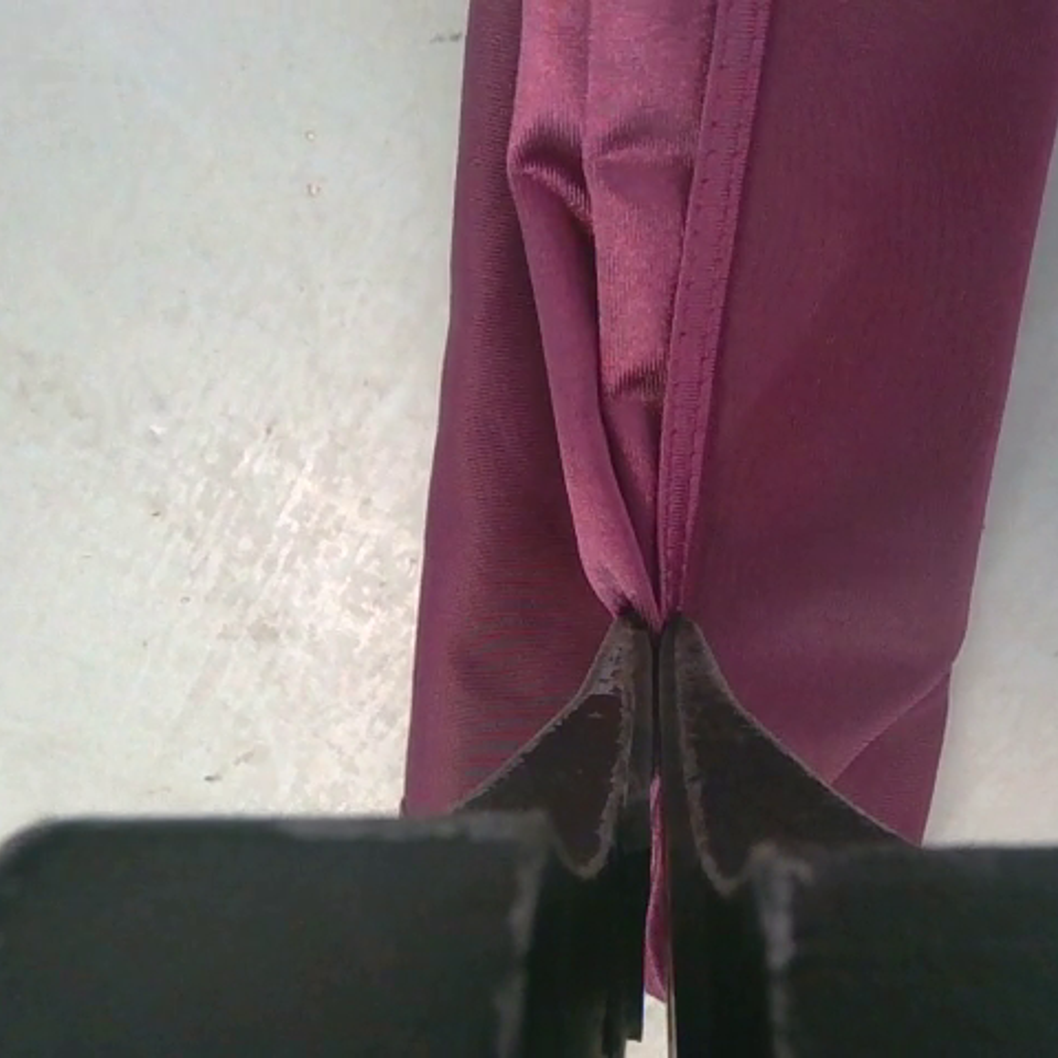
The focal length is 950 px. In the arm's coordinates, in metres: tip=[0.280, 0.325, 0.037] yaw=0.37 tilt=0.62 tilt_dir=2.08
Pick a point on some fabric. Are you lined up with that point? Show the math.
Fabric: at (752, 166)
Spot straight below the gripper: (671, 584)
Gap right in the image ≈ 0.013 m
Gap up in the image ≈ 0.070 m
Image right, in the arm's axes = (cos(yaw), sin(yaw)) = (cos(0.37), sin(0.37)) = (0.932, 0.362)
Image up, in the arm's axes = (-sin(yaw), cos(yaw)) = (-0.362, 0.932)
Move = gap right × image right + gap up × image up = 0.013 × (0.932, 0.362) + 0.070 × (-0.362, 0.932) = (-0.013, 0.070) m
Goal = tip + move = (0.280, 0.325) + (-0.013, 0.070) = (0.267, 0.395) m
Length of the move = √((-0.013)² + 0.070²) = 0.071 m
Lined up (within 0.02 m)? 0.071 ≥ 0.02, so no
